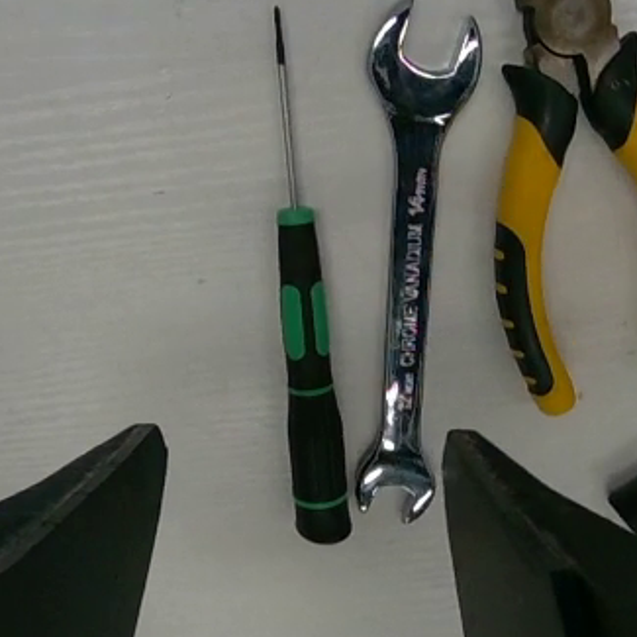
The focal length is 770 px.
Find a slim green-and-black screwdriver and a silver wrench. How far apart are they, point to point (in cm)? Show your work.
Slim green-and-black screwdriver: at (318, 443), depth ≈ 21.9 cm
Silver wrench: at (422, 98), depth ≈ 19.4 cm
Gap in the image plane ≈ 9.4 cm
Depth gap = 21.9 − 19.4 = 2.5 cm
Straight-line distance = √(gap in the image plane² + depth gap²) = √(9.4² + 2.5²) = 9.7 cm
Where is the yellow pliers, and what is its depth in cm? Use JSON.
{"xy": [579, 55], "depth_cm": 18.6}
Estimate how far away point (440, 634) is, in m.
0.263
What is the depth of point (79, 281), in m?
0.208
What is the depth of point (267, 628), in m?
0.257
